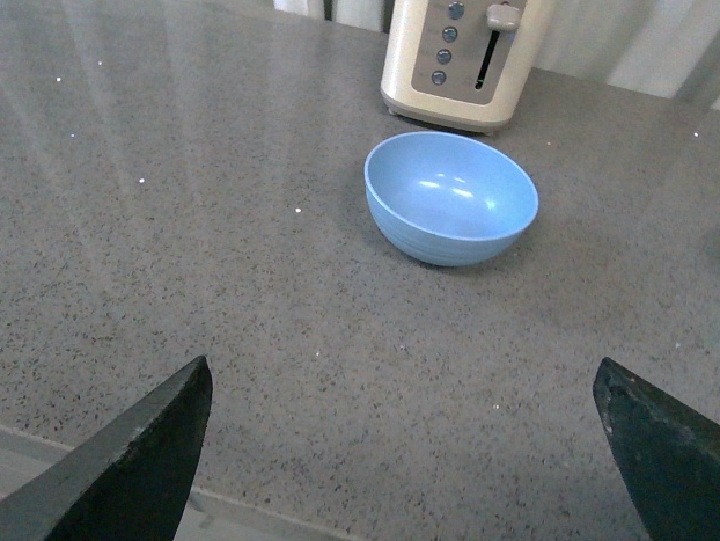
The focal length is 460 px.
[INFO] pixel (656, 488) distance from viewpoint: 8.3 cm
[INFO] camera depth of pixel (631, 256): 38.7 cm
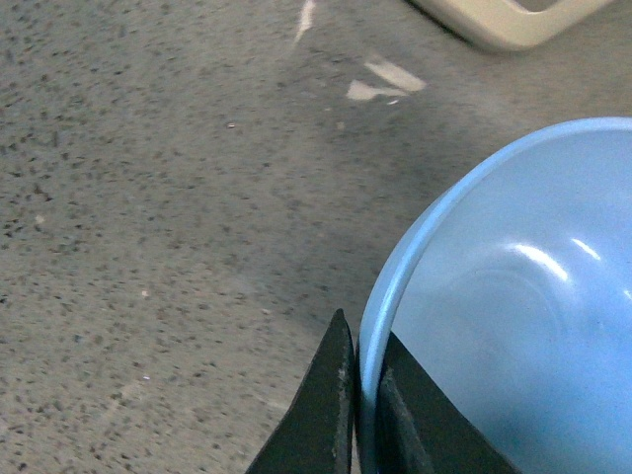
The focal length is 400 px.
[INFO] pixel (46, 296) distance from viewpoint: 13.4 cm
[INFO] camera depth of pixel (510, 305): 13.6 cm
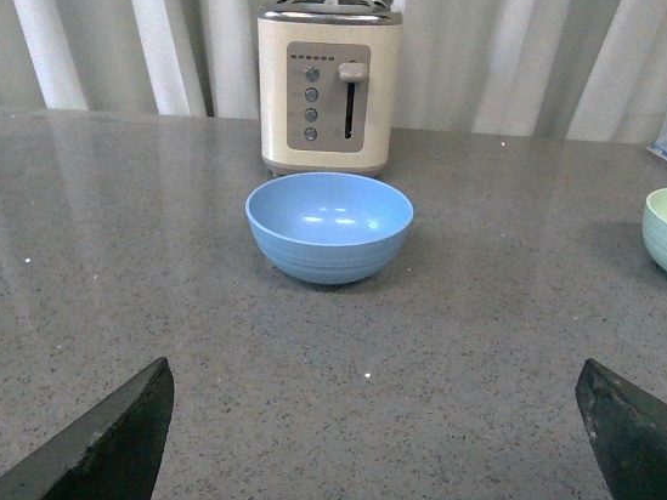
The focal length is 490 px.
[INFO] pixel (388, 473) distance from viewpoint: 24.2 cm
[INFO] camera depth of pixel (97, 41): 76.7 cm
